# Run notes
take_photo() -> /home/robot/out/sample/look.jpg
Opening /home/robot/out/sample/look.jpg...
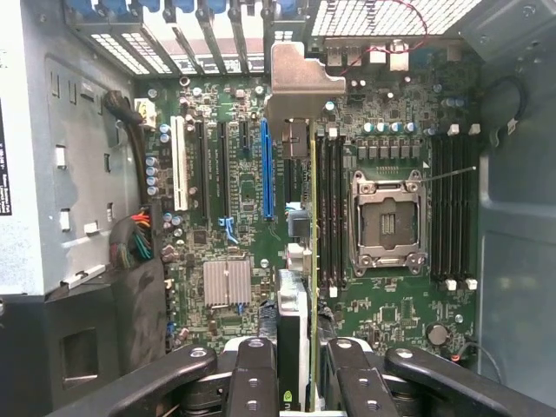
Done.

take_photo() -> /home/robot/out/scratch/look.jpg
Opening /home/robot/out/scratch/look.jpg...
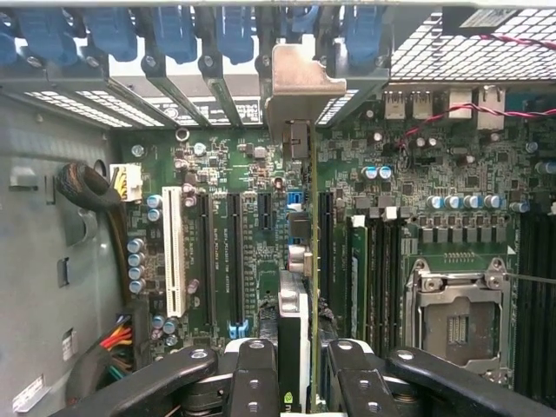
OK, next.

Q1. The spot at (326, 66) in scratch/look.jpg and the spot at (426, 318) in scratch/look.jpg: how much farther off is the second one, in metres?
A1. 0.117 m

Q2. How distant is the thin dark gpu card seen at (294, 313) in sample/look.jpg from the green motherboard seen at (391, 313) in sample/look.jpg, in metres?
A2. 0.252 m

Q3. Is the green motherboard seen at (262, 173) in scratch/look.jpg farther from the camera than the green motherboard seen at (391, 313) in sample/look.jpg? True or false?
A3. False

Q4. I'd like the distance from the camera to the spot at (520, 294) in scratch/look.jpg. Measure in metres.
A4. 0.241 m

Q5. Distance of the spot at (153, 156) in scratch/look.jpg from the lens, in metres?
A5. 0.230 m

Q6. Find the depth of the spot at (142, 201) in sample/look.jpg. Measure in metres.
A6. 0.324 m

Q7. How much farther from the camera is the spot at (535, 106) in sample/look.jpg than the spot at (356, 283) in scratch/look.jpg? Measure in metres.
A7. 0.042 m

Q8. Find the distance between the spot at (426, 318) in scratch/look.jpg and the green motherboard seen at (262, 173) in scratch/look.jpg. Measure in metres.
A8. 0.154 m

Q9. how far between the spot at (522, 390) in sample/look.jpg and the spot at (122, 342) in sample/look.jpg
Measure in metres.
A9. 0.320 m

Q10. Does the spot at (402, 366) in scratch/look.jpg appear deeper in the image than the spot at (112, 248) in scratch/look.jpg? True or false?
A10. False

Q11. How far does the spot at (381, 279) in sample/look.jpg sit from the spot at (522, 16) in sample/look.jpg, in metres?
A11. 0.235 m

